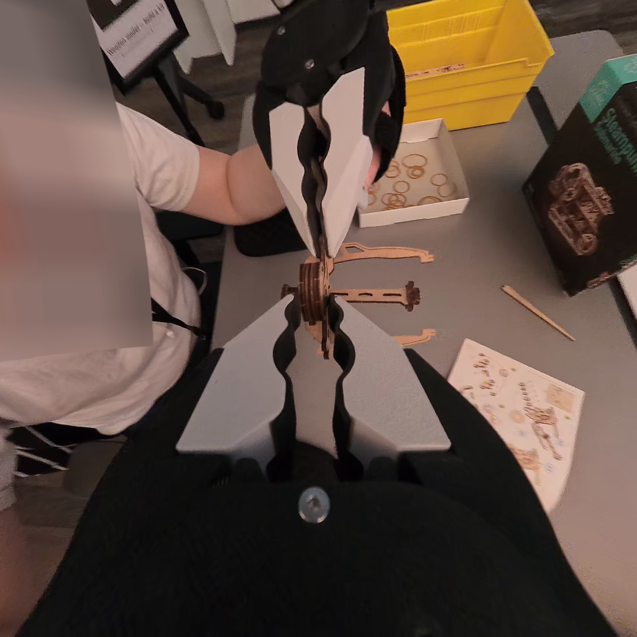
Ranking the spot at pixel (318, 88) and the spot at pixel (616, 536) by distance from the camera, which comes out farther?
The spot at pixel (616, 536)
Ranking the spot at pixel (124, 32) and the spot at pixel (592, 456) by distance from the camera, which comes out farther?
The spot at pixel (124, 32)
Ranking the spot at pixel (337, 208) and the spot at pixel (455, 87) by distance from the camera, which comes out farther?
The spot at pixel (455, 87)
What depth does the camera see the spot at pixel (264, 169) at?
15.1 inches
